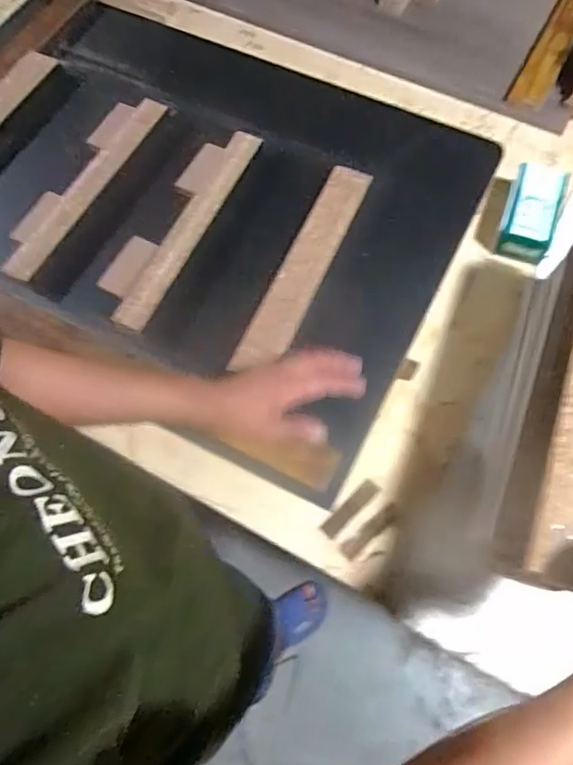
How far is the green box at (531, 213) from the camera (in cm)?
66.1
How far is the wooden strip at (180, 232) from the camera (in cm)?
66.1
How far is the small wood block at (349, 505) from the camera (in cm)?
55.8
